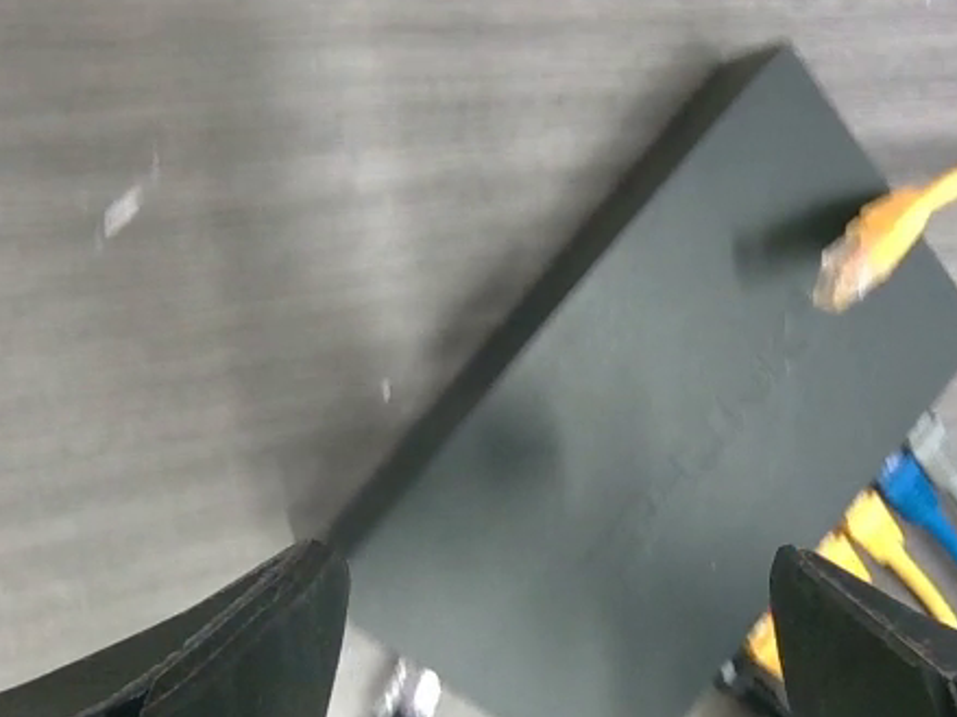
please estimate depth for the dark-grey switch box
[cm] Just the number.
19.3
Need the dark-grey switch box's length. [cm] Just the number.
15.5
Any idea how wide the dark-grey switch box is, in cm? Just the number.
9.6
